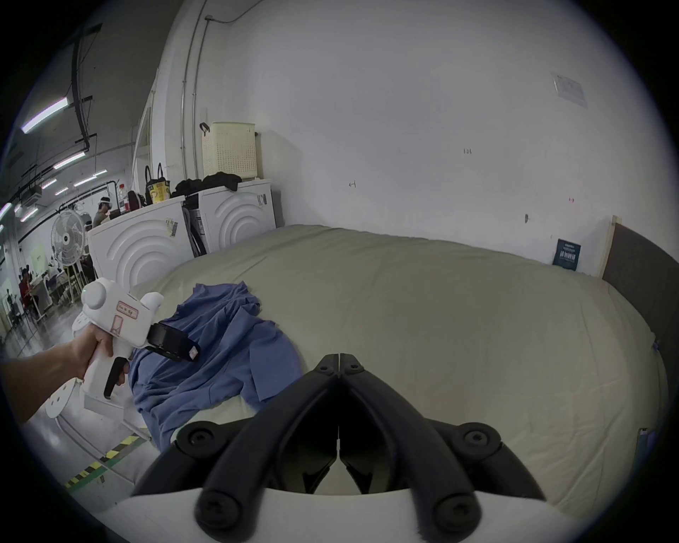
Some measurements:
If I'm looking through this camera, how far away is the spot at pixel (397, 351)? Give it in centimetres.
33.2

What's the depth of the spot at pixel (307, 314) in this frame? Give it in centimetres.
44.7

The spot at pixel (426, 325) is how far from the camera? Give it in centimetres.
38.3

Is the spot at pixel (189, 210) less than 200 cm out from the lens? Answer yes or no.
yes

